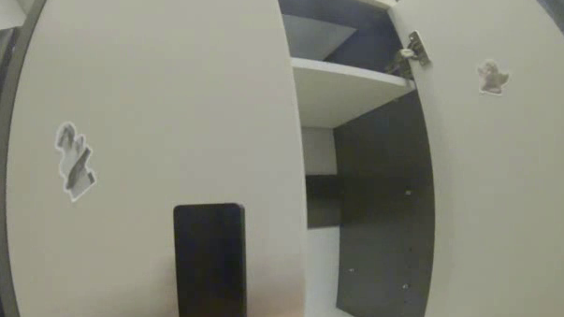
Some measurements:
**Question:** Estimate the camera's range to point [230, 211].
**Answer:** ~10.8 centimetres

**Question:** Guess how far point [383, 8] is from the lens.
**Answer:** ~42.9 centimetres

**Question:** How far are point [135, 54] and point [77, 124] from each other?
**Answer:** ~6.5 centimetres

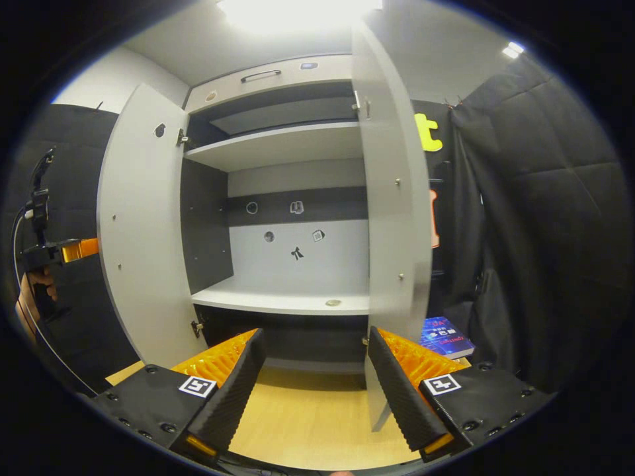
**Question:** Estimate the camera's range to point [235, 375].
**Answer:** ~8.0 centimetres

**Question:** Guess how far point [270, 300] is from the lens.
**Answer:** ~52.1 centimetres

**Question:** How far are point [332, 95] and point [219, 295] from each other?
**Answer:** ~74.6 centimetres

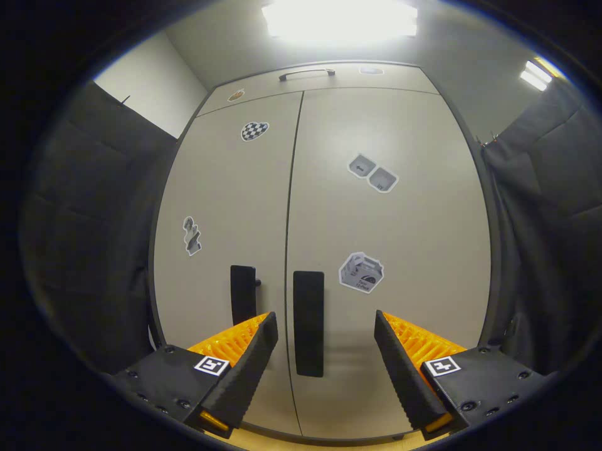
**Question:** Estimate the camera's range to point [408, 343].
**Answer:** ~8.2 centimetres

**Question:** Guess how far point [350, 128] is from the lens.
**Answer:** ~24.6 centimetres

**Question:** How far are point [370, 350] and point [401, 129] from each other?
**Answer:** ~32.7 centimetres

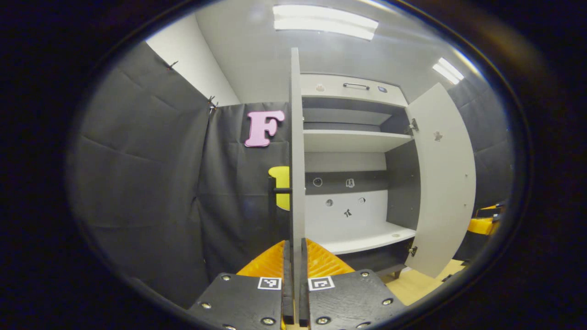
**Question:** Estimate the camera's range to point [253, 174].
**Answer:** ~90.6 centimetres

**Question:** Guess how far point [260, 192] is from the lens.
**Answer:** ~88.9 centimetres

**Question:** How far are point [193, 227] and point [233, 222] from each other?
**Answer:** ~29.2 centimetres

